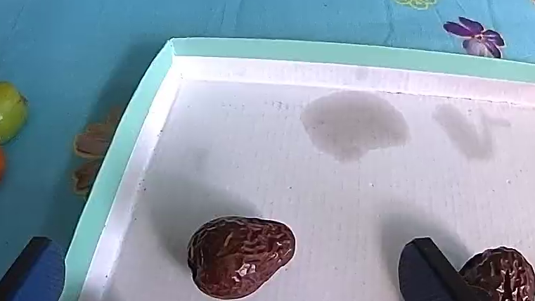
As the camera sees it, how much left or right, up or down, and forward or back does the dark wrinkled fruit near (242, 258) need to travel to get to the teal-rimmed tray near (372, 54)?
Right: 3.1 inches; up: 3.6 inches; forward: 3.0 inches.

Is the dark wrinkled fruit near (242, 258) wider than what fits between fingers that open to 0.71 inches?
Yes.

